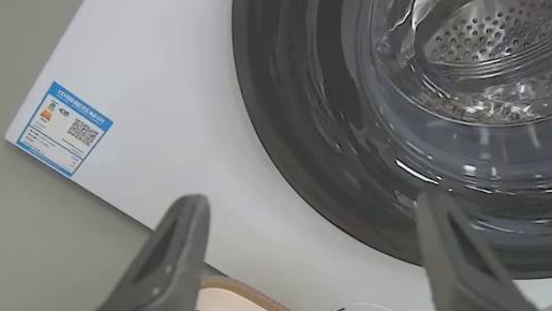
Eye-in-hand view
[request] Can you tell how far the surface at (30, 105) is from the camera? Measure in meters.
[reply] 0.559 meters
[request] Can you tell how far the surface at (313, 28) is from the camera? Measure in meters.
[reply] 0.423 meters
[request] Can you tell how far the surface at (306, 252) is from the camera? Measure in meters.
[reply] 0.627 meters
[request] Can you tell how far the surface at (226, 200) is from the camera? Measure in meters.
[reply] 0.593 meters
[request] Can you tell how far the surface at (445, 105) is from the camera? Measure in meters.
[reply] 0.497 meters
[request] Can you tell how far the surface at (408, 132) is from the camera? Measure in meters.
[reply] 0.498 meters
